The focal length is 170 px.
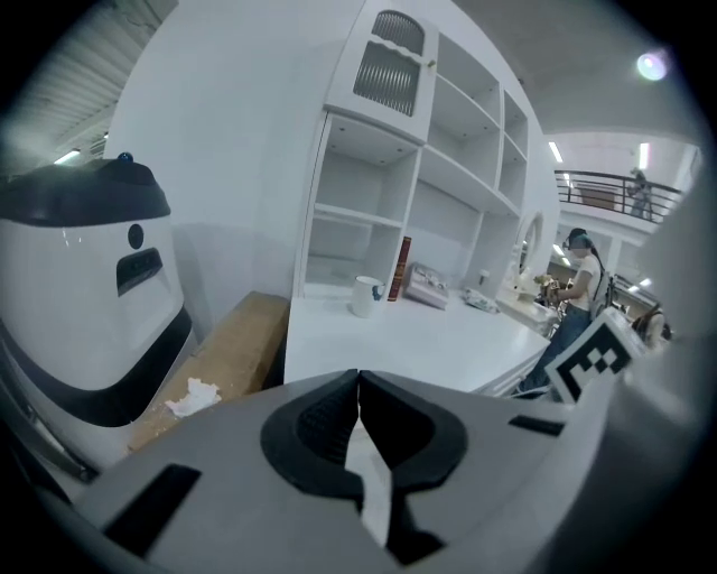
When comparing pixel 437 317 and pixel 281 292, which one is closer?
pixel 437 317

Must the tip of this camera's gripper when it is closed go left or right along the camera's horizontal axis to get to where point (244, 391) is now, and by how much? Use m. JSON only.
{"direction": "left", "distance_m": 0.217}

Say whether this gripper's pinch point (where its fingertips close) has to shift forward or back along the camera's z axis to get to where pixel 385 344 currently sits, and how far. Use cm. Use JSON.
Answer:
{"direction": "forward", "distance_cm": 23.7}

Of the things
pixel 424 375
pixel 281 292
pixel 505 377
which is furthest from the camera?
pixel 281 292

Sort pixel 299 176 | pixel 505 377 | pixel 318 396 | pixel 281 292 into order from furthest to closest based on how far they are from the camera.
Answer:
pixel 281 292 → pixel 299 176 → pixel 505 377 → pixel 318 396

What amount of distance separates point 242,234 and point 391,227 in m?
0.570

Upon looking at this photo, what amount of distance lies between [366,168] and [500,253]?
84.5 centimetres

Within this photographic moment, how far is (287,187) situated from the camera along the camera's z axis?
57.1cm

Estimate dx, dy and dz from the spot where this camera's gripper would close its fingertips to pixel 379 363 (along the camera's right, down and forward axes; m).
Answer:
(0.031, 0.085, 0.176)

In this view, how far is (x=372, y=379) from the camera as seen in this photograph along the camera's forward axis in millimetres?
92

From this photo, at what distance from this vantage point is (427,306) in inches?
24.23

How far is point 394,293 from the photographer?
58.3 cm

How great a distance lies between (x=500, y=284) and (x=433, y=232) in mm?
486

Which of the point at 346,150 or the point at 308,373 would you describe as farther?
the point at 346,150

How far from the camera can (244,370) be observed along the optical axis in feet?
0.958

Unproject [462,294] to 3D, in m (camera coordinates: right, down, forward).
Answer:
(0.639, 0.047, 0.939)

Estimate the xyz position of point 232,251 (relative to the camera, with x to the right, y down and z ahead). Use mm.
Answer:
(-510, -143, 593)

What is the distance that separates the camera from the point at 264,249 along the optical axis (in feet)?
2.066

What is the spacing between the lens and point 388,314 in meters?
0.489

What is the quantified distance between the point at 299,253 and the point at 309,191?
16.6 cm

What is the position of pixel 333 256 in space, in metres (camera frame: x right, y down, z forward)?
(-0.103, -0.130, 0.707)

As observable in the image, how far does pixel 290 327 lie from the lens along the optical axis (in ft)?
1.096

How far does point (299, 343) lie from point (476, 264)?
109.2 cm

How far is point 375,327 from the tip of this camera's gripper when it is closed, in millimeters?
300

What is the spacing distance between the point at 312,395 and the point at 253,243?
70.4cm

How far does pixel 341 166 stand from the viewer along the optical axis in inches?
22.91
